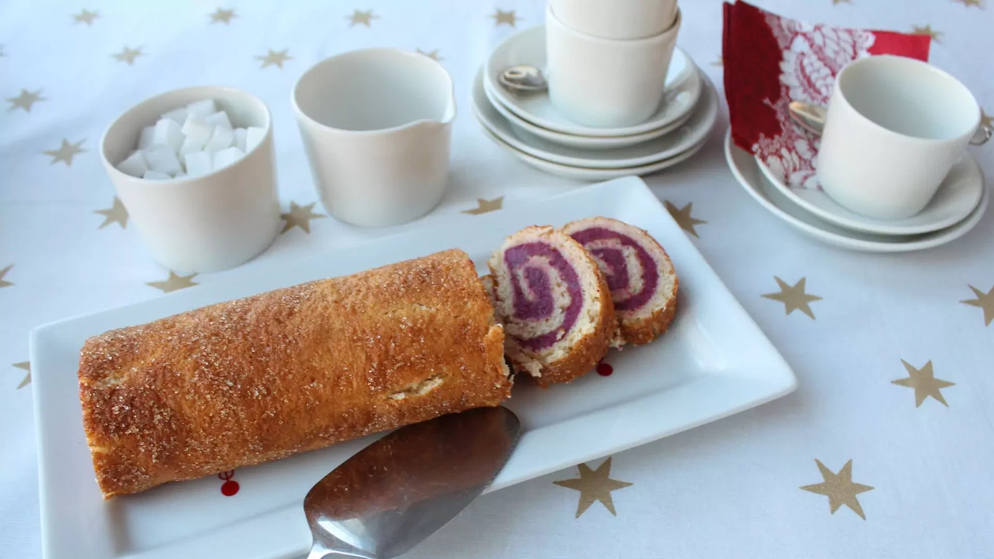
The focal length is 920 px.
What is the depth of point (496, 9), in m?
0.68
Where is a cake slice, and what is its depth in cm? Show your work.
Pixel: (551, 305)
Edge pixels: (527, 228), (573, 379)
Size in the image = sqrt((573 - 527)^2 + (379 - 228)^2) = 158 px
True size ≈ 7.6 cm
Distance from the camera = focal length * true size / size in the image = 920 * 7.6 / 158 = 44.3 cm
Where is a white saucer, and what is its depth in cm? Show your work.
Pixel: (832, 231)
Edge pixels: (738, 183), (965, 233)
Size in the image = sqrt((965 - 738)^2 + (233 - 183)^2) = 232 px
True size ≈ 12.3 cm
Distance from the camera = focal length * true size / size in the image = 920 * 12.3 / 232 = 48.8 cm
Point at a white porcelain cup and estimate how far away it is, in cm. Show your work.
Pixel: (206, 199)
Edge pixels: (144, 102), (246, 261)
Size in the image = sqrt((246 - 144)^2 + (261 - 102)^2) = 189 px
True size ≈ 9.6 cm
Distance from the camera = focal length * true size / size in the image = 920 * 9.6 / 189 = 46.7 cm
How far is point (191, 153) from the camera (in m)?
0.47
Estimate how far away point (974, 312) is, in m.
0.46
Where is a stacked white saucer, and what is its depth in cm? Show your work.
Pixel: (584, 141)
Edge pixels: (474, 107), (707, 133)
Size in the image = sqrt((707 - 474)^2 + (133 - 107)^2) = 234 px
True size ≈ 13.7 cm
Distance from the camera = focal length * true size / size in the image = 920 * 13.7 / 234 = 53.9 cm
